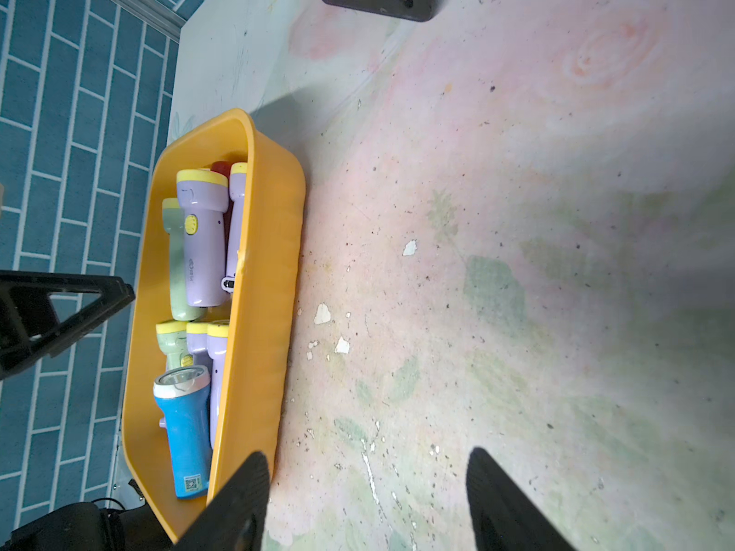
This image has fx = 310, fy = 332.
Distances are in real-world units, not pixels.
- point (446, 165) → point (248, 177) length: 14.5 cm
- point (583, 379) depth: 15.7 cm
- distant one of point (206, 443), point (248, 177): point (206, 443)
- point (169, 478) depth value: 31.9 cm
